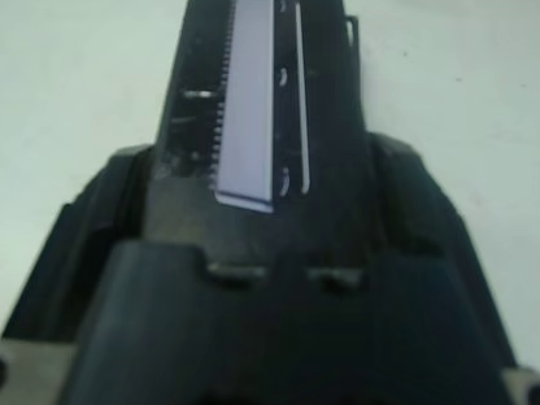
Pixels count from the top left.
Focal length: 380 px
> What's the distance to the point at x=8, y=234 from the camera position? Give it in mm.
133
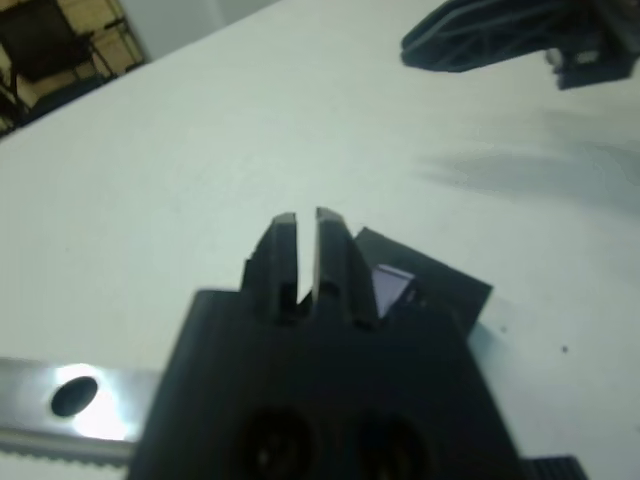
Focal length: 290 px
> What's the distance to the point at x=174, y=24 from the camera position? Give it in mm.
2129
